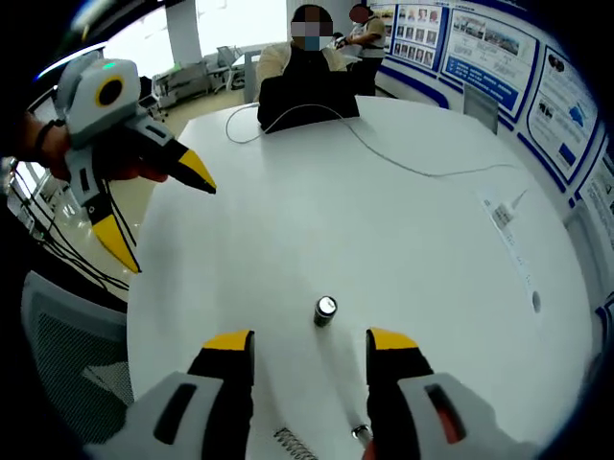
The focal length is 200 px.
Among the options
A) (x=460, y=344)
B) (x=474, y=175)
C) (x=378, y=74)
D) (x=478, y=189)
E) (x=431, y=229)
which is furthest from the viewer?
(x=378, y=74)

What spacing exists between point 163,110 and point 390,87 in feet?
14.262

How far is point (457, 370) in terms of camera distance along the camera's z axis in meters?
0.136

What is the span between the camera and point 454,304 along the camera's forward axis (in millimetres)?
177

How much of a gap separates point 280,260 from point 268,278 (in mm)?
24

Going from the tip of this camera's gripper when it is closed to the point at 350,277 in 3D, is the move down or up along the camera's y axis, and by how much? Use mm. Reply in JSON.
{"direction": "up", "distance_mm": 22}

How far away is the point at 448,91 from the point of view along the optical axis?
4.910 ft

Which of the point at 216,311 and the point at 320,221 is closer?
the point at 216,311

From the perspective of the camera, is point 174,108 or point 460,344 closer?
point 460,344

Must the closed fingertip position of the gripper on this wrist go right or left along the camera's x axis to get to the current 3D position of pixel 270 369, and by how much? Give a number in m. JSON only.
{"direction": "left", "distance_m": 0.040}

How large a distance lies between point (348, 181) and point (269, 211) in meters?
0.118

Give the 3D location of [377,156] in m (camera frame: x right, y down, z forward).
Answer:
(0.113, -0.139, 0.312)

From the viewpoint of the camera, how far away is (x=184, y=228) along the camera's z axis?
22.9cm

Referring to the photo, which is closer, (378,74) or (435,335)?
(435,335)

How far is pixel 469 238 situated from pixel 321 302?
24.5 centimetres

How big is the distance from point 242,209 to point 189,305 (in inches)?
5.26

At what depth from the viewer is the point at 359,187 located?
268 mm

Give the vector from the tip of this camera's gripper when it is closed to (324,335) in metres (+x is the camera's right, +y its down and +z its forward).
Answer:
(0.008, 0.027, 0.042)

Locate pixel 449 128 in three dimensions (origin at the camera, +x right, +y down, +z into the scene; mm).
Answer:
(412, -325, 431)

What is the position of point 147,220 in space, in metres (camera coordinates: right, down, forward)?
(-0.253, -0.026, 0.236)

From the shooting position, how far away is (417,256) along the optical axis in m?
0.211

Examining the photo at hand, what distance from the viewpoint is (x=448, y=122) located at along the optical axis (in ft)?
1.534

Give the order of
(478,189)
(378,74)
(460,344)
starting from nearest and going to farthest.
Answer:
(460,344)
(478,189)
(378,74)

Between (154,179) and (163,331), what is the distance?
162 millimetres

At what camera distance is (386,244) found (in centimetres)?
21.9

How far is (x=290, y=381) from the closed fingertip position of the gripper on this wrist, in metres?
0.070

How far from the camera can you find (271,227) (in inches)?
9.04
